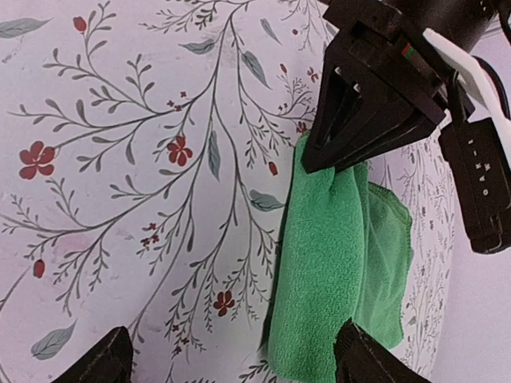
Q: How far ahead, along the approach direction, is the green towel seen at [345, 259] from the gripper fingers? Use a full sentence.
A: Ignoring sideways offset, the green towel is ahead of the fingertips along the tool axis by 5.2 cm.
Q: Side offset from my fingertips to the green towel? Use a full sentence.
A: Compared with the fingertips, the green towel sits off to the side by 5.8 cm to the right.
